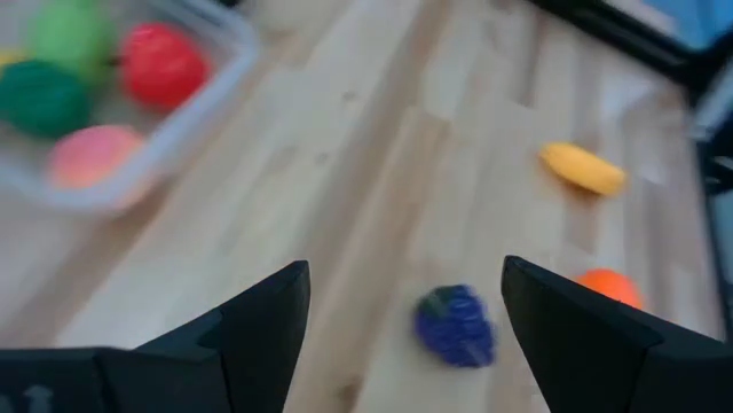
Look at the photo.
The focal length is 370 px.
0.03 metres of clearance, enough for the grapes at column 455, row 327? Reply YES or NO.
NO
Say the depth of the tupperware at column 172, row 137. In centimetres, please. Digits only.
21.3
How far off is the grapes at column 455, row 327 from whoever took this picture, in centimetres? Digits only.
23.4
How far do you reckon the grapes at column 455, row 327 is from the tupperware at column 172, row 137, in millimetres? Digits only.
205
